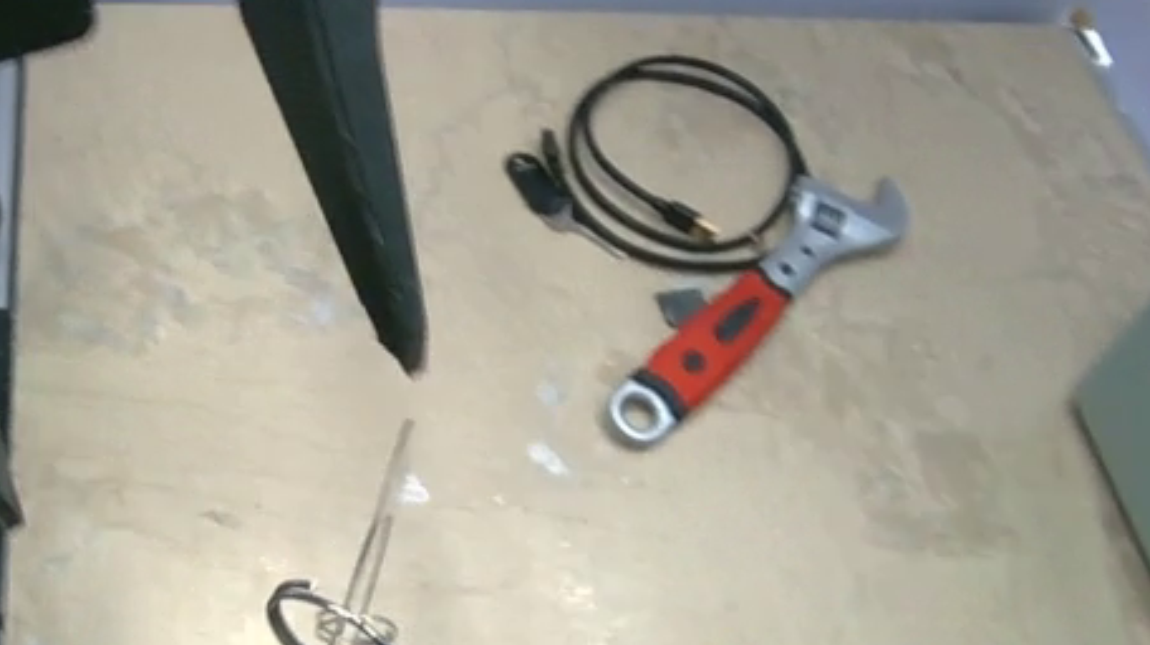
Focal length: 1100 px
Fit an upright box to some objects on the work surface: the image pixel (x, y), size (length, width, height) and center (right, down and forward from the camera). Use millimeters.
red adjustable wrench: [828, 228]; [232, 57, 19]; [92, -13, 617] mm

